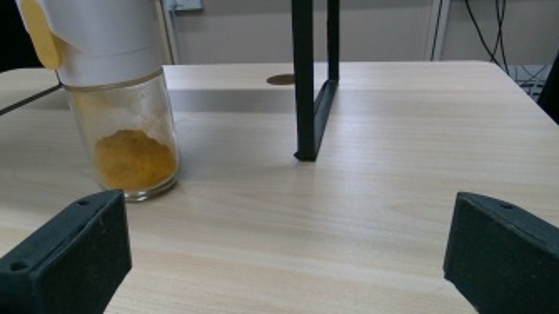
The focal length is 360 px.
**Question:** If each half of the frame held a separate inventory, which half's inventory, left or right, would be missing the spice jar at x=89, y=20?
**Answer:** right

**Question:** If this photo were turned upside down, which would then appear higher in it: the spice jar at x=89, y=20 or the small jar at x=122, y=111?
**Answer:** the small jar

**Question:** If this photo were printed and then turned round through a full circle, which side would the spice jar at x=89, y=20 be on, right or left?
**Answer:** left

